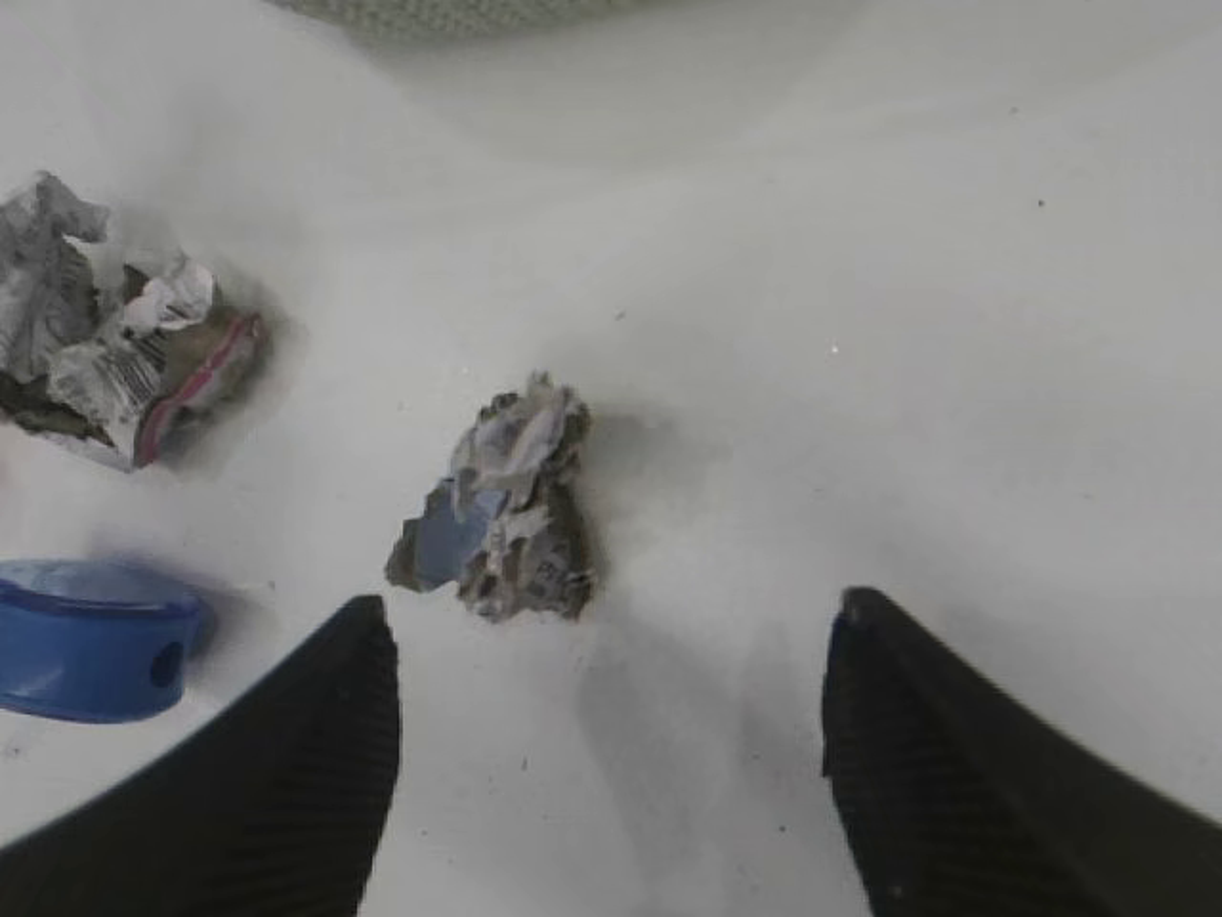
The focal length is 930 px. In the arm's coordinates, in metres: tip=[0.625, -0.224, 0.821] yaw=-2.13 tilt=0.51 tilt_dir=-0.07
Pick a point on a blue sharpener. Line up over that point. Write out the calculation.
Blue sharpener: pixel (86, 639)
Where the gripper would land: (658, 576)
Offset right in the image ~ -0.085 m
Offset up in the image ~ -0.007 m
Image right, in the arm's axes = (cos(yaw), sin(yaw)) = (cos(-2.13), sin(-2.13)) = (-0.531, -0.848)
Image up, in the arm's axes = (-sin(yaw), cos(yaw)) = (0.848, -0.531)
Move = offset right * image right + offset up * image up = -0.085 * (-0.531, -0.848) + (-0.007) * (0.848, -0.531) = (0.039, 0.076) m
New position = tip + move = (0.625, -0.224) + (0.039, 0.076) = (0.664, -0.148) m
Distance to move = sqrt(0.039**2 + 0.076**2) = 0.085 m
Lined up to begin with (within 0.02 m)? 0.085 >= 0.02, so no
